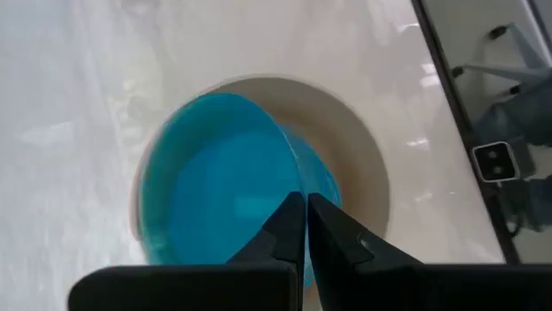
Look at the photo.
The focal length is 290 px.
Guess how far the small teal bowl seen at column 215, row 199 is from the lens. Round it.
6 in
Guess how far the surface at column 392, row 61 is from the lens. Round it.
13 in
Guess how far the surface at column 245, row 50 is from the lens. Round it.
12 in
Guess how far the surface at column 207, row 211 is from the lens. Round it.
6 in
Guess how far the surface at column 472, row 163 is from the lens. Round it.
13 in
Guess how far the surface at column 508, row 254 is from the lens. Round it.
12 in
